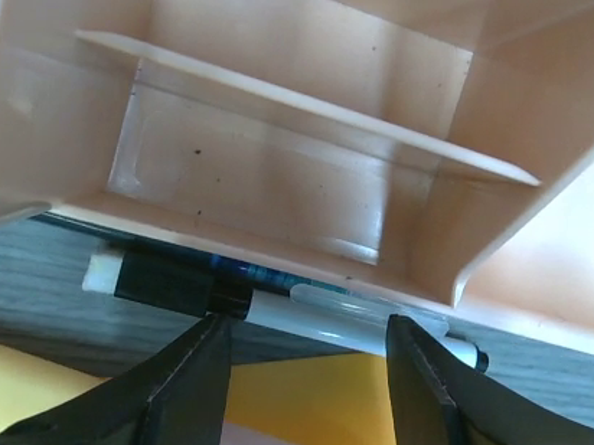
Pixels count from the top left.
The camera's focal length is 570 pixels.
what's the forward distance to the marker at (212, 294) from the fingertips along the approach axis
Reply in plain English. Roughly 5mm ahead of the tips.
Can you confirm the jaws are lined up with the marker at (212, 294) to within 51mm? Yes
